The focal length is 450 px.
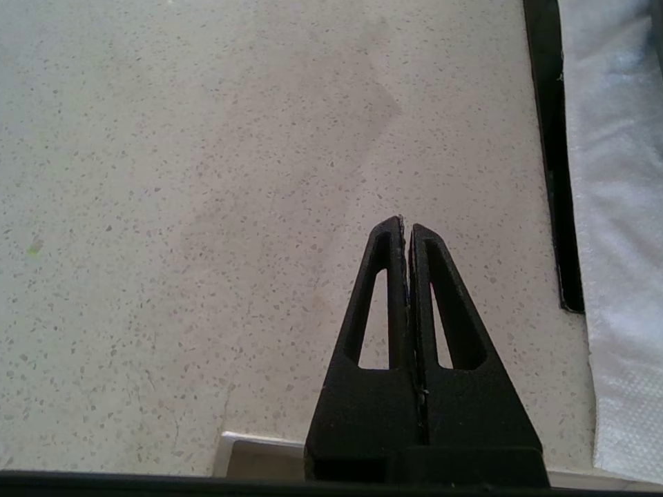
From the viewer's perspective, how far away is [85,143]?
1.295 feet

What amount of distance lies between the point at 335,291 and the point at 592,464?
19.5cm

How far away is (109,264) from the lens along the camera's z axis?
33.6cm

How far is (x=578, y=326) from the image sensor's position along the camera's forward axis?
0.304m

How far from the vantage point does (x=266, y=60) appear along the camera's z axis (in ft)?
1.463

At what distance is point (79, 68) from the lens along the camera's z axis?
442 mm

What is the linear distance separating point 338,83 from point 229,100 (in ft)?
0.337

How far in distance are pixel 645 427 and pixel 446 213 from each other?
195 mm

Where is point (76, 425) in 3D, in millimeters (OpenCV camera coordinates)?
(-156, 109, 283)

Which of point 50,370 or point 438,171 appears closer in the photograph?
point 50,370

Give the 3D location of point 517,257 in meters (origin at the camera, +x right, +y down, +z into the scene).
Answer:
(0.140, 0.007, 0.331)

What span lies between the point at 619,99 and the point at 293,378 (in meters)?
0.370

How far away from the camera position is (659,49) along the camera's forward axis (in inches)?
13.48

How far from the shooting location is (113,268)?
33.4 cm

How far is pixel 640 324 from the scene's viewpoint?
29.6 centimetres

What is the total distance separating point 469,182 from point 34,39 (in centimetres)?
44.8

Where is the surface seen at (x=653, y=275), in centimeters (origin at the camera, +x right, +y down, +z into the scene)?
(23.3, 1.9, 31.0)

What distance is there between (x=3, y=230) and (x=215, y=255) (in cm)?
16.5

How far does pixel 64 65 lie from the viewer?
17.49 inches

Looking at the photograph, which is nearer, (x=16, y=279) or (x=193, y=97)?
(x=16, y=279)

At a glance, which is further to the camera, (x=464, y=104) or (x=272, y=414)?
(x=464, y=104)
